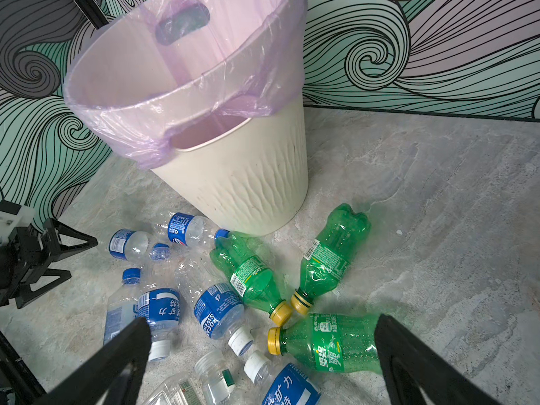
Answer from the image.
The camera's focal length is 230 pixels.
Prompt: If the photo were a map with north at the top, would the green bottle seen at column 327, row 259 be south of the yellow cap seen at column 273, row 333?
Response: No.

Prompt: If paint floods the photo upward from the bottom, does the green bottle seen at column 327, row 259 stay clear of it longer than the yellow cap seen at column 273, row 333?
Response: Yes.

